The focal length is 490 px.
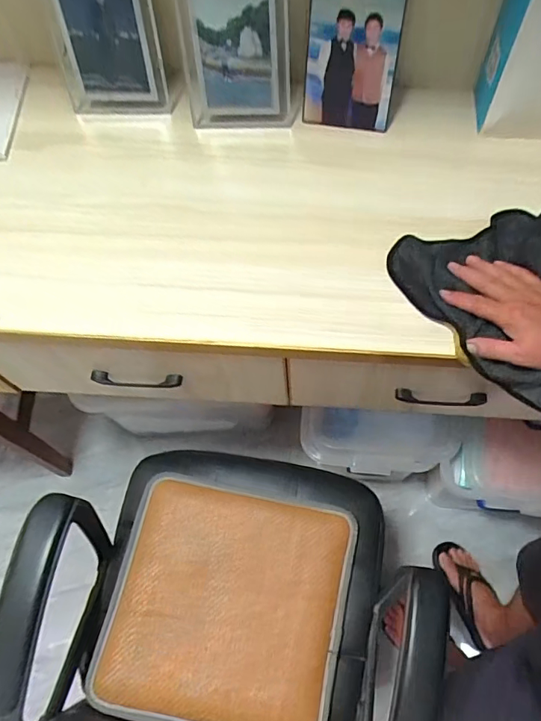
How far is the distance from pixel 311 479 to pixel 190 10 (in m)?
0.720

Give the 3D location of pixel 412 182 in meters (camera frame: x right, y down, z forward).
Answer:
(0.210, -0.257, 0.720)

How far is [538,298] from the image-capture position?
0.558 metres

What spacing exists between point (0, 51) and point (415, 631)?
1.069 meters

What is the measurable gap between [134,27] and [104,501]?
42.89 inches

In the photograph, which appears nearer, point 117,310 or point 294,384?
point 117,310

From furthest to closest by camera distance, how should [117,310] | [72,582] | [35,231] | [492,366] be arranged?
[72,582], [35,231], [117,310], [492,366]

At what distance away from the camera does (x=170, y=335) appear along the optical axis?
61.4cm

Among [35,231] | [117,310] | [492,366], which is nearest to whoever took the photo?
[492,366]

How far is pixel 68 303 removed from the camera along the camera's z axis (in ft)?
2.148

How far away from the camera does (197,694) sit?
71.5 centimetres

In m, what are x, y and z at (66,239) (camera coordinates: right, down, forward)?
(-0.271, -0.158, 0.698)

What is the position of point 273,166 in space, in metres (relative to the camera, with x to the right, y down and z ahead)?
(0.008, -0.281, 0.742)

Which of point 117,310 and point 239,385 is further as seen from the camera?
point 239,385

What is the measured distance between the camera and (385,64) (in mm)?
708

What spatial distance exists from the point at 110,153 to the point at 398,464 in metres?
0.807

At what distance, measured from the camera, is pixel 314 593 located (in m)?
0.775

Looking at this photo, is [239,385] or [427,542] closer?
[239,385]

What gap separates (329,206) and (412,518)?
0.927 meters

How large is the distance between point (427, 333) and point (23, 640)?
2.266 ft

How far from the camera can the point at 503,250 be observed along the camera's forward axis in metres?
0.627

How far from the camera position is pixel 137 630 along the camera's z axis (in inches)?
30.26

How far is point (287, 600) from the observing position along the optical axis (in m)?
0.771
